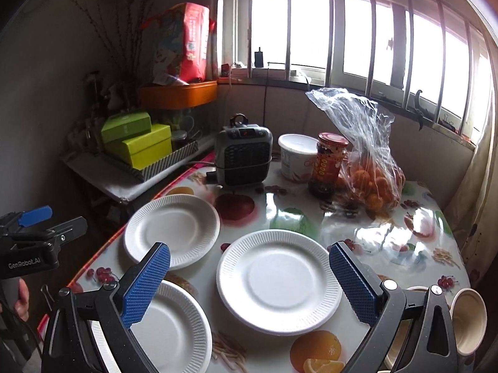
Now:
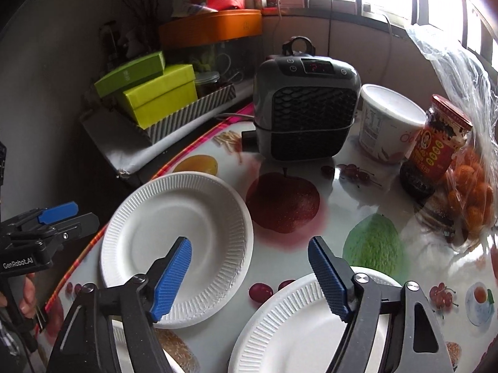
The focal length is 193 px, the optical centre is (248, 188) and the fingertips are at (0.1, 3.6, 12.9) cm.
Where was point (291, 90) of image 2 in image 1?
[233, 146]
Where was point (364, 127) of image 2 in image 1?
[282, 162]
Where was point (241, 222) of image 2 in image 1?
[213, 214]
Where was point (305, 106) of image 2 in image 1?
[241, 154]
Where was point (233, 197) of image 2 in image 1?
[207, 204]
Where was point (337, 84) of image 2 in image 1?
[257, 140]
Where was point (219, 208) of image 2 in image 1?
[200, 210]
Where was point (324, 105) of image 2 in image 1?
[252, 152]
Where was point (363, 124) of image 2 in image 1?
[281, 161]
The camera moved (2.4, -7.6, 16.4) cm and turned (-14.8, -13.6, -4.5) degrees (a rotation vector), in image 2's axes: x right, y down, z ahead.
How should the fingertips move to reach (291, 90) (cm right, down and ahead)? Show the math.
In image 1: (233, 146)
Lens distortion: too large to triangulate
Estimated depth ≈ 15.7 cm
Right of the camera ≈ 3.9 cm
Down from the camera ≈ -9.0 cm
From the fingertips = (right, down, depth) − fingertips = (3.9, -9.0, 15.7) − (0.1, 3.6, 12.9) = (3.8, -12.6, 2.8) cm
Between the fingers? no
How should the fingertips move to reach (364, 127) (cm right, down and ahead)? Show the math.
In image 1: (282, 162)
Lens distortion: too large to triangulate
Estimated depth ≈ 24.0 cm
Right of the camera ≈ 17.4 cm
Down from the camera ≈ -9.1 cm
From the fingertips = (right, down, depth) − fingertips = (17.4, -9.1, 24.0) − (0.1, 3.6, 12.9) = (17.3, -12.7, 11.1) cm
Between the fingers? no
